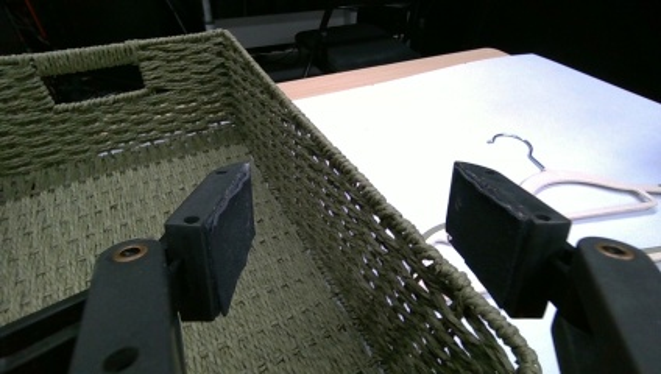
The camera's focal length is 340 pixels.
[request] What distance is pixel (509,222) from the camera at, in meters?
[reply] 0.079 m
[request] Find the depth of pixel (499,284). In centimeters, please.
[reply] 8.4 cm
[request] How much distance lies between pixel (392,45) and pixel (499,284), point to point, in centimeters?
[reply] 138.7 cm
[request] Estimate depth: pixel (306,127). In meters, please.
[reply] 0.224 m
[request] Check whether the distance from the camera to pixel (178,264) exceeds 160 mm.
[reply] no
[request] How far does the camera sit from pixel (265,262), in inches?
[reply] 10.8 in
